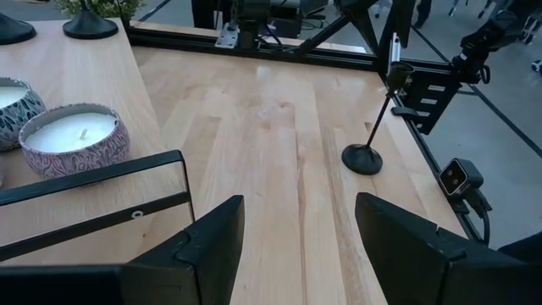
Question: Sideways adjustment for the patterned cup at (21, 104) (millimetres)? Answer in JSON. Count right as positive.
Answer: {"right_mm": -197}

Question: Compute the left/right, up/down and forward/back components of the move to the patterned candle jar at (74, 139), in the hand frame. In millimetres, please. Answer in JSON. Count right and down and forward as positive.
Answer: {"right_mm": -145, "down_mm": -3, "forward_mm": 79}

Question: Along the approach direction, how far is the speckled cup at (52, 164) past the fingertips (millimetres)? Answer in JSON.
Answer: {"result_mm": 58}

